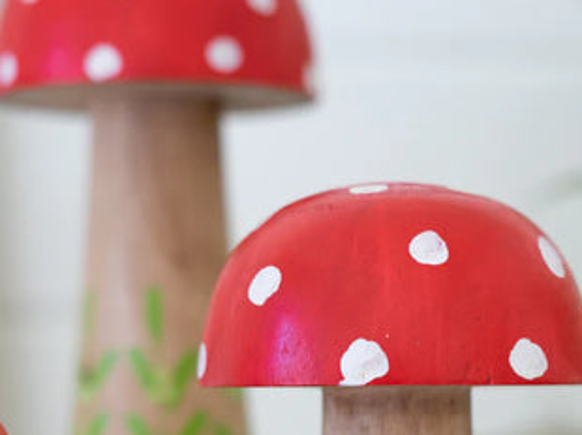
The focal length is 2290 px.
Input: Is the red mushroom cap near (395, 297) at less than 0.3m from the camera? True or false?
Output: false
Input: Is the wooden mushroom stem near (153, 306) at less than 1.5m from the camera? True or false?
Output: true
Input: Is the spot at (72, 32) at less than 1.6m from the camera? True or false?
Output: true
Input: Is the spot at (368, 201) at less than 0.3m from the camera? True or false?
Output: false
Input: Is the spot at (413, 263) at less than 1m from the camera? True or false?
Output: true
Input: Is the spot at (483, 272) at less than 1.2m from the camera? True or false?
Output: true
